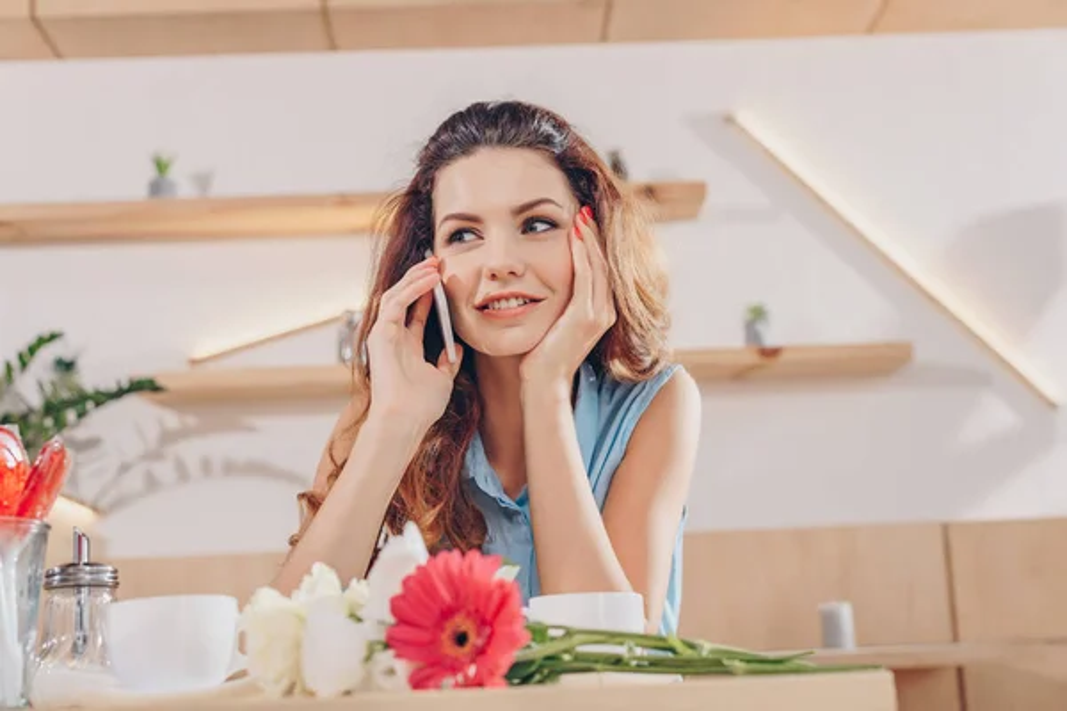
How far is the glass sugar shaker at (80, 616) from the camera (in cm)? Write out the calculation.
Edge pixels: (76, 528), (73, 699)
Physical size: about 11.7 cm
Size in pixels = sqrt((76 - 73)^2 + (699 - 528)^2) = 171 px
Focal length: about 1360 px
Distance = focal length * physical size / size in pixels = 1360 * 11.7 / 171 = 93.1 cm
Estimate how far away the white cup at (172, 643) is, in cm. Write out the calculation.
Edge pixels: (107, 642), (237, 642)
Physical size: about 8.1 cm
Size in pixels = 237 - 107 = 130 px
Distance = focal length * physical size / size in pixels = 1360 * 8.1 / 130 = 84.7 cm
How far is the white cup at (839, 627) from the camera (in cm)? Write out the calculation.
Edge pixels: (837, 600), (837, 648)
Physical size: about 10.4 cm
Size in pixels = 648 - 600 = 48 px
Distance = focal length * physical size / size in pixels = 1360 * 10.4 / 48 = 294.7 cm
